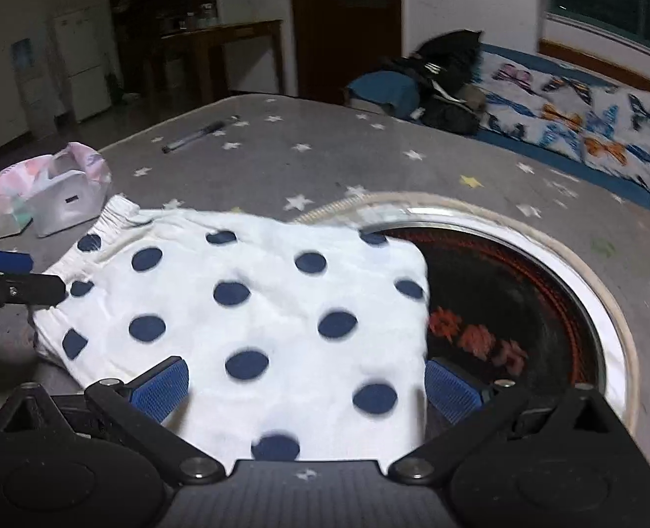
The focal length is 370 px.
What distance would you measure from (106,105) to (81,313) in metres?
4.73

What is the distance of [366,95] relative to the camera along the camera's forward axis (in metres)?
1.33

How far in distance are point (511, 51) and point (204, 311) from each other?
1.95m

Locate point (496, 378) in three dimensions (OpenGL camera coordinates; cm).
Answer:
(10.4, -6.8, -19.7)

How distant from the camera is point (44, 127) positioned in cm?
324.7

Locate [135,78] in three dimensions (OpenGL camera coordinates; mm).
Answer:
(-2253, 2255, -3589)

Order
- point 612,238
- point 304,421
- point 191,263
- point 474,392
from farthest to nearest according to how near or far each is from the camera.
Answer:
1. point 612,238
2. point 191,263
3. point 304,421
4. point 474,392

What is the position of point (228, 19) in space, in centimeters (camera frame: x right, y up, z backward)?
(-79.4, 210.2, -255.4)

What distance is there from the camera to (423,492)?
51mm

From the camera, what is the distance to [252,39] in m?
2.54

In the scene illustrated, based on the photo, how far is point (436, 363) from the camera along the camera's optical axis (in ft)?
0.39

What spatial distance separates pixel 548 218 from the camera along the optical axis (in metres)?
0.32

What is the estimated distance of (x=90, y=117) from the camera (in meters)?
3.51

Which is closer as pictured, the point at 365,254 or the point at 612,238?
the point at 365,254

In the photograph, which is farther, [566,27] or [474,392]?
[566,27]

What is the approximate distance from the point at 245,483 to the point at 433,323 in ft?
0.65

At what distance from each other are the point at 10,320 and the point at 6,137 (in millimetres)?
4745

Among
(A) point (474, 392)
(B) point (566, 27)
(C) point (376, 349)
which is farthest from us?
(B) point (566, 27)

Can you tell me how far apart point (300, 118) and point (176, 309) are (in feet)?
1.45

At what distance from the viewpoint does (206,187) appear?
0.38 meters

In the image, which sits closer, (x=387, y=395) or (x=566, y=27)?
(x=387, y=395)

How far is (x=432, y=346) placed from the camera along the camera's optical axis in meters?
0.22

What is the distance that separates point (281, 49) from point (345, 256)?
110.91 inches
